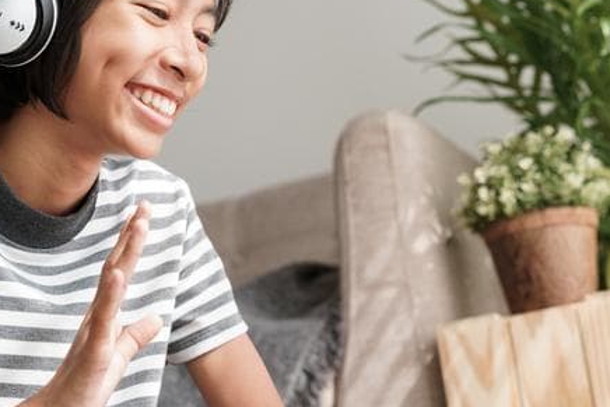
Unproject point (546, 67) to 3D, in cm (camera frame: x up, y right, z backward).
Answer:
(22, 39, -207)

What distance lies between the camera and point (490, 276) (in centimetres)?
210

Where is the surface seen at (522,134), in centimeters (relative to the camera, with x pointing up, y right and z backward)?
(11, 33, -198)

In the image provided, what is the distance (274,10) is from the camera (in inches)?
114

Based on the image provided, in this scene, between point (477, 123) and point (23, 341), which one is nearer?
point (23, 341)

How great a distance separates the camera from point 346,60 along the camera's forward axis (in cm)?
278

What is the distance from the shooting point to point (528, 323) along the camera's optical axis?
173 cm

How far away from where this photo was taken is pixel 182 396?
1989mm

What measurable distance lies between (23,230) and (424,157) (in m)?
0.96

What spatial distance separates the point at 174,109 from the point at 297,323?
93 centimetres

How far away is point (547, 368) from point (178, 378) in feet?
2.06

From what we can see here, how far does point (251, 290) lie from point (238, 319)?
3.17 ft

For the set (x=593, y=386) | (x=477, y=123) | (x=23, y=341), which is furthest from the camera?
(x=477, y=123)

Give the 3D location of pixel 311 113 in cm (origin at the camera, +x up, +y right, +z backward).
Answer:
(20, 1, -282)

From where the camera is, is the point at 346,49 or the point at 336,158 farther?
the point at 346,49

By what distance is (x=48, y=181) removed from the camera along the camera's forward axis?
1.13 meters

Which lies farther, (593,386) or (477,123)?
(477,123)

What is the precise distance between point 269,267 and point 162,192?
1210mm

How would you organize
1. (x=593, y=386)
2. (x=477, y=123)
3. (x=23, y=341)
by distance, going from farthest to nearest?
(x=477, y=123) > (x=593, y=386) > (x=23, y=341)

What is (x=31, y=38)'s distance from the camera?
1078 millimetres

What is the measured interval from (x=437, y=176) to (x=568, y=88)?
0.27 metres

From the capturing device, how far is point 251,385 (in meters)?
1.20

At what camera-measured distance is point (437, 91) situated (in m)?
2.64
